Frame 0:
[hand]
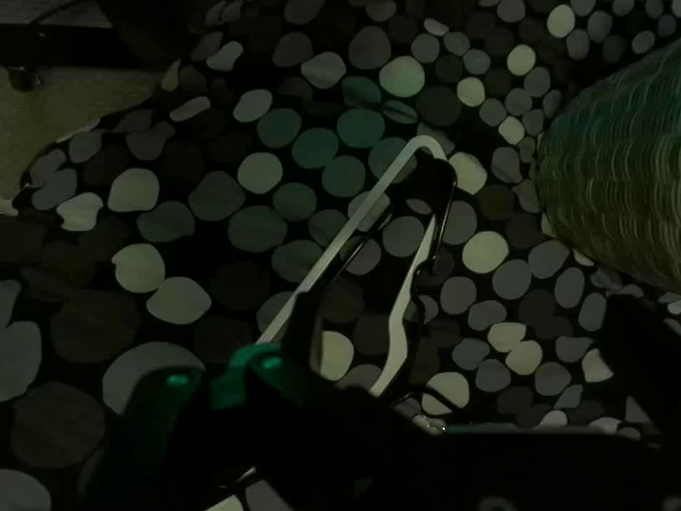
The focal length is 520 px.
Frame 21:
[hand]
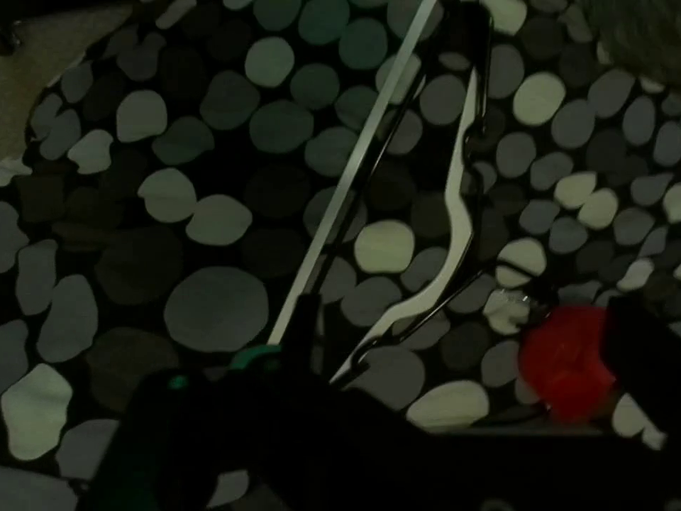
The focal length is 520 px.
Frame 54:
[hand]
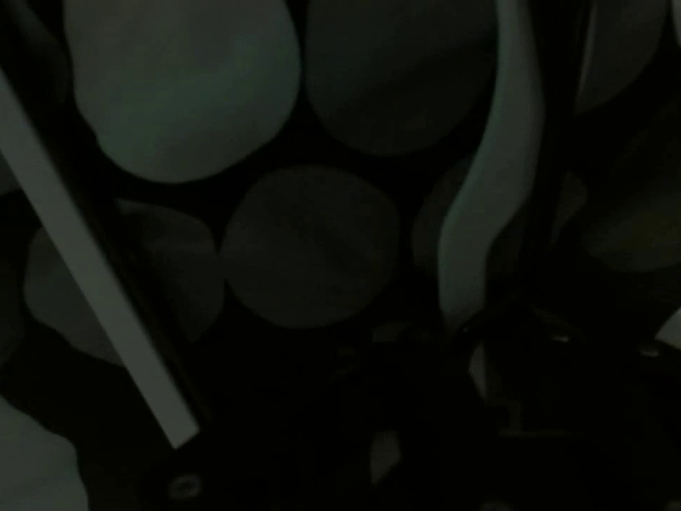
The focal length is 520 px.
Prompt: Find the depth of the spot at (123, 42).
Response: 13.2 cm

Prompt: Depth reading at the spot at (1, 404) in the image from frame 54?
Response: 16.3 cm

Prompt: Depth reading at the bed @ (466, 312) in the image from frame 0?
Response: 54.3 cm

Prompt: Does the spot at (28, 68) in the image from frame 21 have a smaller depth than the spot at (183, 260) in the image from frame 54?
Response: no

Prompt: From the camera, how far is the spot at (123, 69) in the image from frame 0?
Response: 119.0 cm

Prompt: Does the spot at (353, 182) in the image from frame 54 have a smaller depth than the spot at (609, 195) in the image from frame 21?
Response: yes

